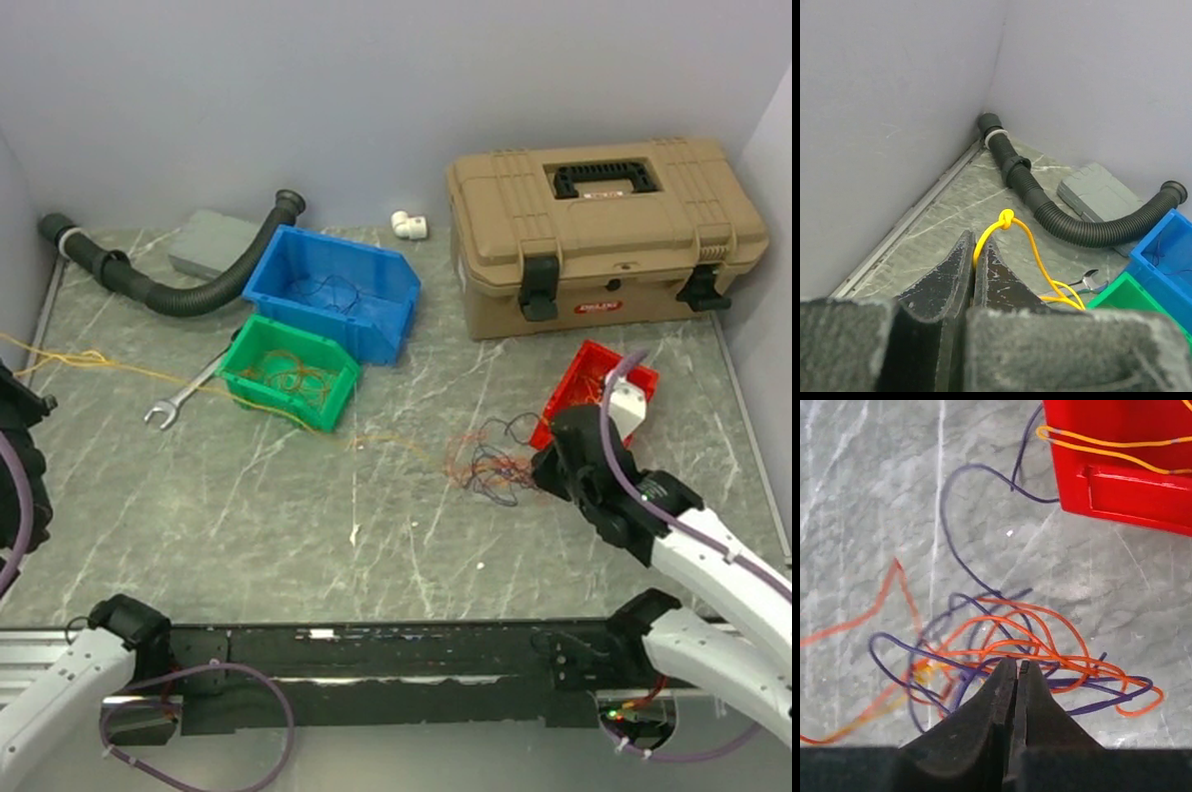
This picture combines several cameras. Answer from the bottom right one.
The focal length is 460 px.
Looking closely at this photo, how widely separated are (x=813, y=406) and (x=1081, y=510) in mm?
216

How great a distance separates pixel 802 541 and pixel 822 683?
10.0 centimetres

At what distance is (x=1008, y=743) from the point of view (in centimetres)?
8.0

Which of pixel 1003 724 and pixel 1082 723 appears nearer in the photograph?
pixel 1003 724

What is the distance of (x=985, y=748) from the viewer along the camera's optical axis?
0.076 m

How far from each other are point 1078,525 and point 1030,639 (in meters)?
0.067

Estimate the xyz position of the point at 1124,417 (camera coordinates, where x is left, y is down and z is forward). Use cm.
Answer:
(-6.0, -8.3, 21.1)

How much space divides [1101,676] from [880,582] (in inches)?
6.00

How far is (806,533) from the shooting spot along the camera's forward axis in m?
0.327

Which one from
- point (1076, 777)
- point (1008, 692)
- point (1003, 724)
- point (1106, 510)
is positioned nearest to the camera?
point (1076, 777)

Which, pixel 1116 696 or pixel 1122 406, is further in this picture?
pixel 1116 696

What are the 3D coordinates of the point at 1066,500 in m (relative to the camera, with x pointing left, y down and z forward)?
(-0.031, -0.042, 0.200)

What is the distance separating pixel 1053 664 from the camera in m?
0.244

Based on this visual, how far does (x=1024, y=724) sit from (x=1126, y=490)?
0.124 metres

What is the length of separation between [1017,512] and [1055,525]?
2.4 cm

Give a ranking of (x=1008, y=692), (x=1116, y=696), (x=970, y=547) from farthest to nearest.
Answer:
(x=970, y=547) > (x=1116, y=696) > (x=1008, y=692)

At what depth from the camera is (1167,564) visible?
0.705 ft

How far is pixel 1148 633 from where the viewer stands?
22.1 centimetres

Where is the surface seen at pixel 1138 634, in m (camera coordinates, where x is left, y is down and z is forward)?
(-0.072, 0.019, 0.223)

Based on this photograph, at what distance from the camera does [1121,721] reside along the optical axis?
0.229 meters

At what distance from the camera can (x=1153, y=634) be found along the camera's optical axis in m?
0.220

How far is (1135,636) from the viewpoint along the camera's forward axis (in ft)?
0.734

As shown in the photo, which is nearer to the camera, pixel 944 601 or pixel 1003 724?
pixel 1003 724
